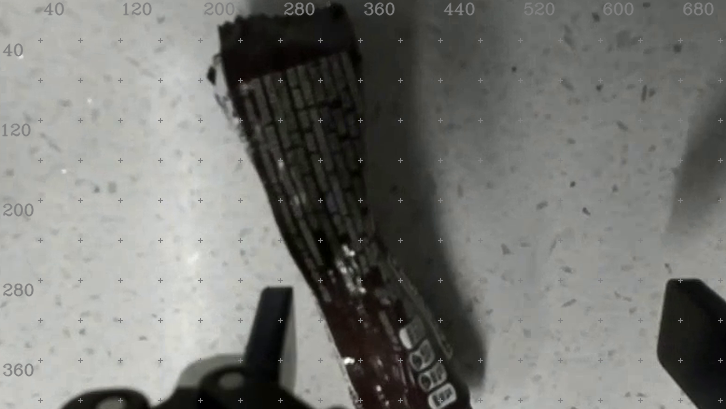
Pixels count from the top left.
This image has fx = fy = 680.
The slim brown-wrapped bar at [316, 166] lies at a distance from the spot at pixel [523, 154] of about 60 mm.
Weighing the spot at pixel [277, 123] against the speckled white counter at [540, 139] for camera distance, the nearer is the spot at pixel [277, 123].
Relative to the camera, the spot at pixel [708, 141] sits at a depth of 178 mm.
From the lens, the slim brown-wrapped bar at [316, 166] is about 150 mm away.
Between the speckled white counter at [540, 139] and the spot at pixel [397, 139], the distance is 37 mm.
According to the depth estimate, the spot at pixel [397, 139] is 178 mm from the camera.
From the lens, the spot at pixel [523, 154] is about 179 mm away.
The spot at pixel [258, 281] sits 195 mm from the camera.
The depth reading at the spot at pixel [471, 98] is 173 mm.
